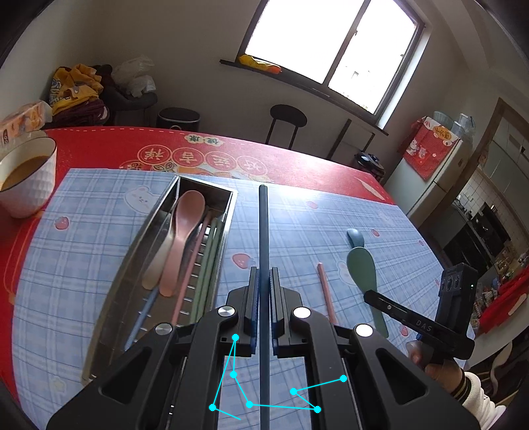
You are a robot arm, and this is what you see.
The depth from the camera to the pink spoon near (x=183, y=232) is 233 mm.
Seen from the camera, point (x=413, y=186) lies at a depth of 1507 mm.
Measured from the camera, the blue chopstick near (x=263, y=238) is 149 mm away.
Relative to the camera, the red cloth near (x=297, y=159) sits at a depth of 582 mm.
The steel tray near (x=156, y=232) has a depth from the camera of 228 mm.
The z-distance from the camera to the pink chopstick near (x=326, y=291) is 265 mm.
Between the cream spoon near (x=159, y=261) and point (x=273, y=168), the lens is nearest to the cream spoon near (x=159, y=261).
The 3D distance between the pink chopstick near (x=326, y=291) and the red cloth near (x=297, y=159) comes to 424 mm.
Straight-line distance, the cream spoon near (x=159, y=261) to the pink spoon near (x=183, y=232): 51 mm.
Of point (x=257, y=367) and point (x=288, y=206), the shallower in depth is point (x=257, y=367).
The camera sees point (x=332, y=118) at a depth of 1324 mm.
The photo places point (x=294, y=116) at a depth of 1156 mm.
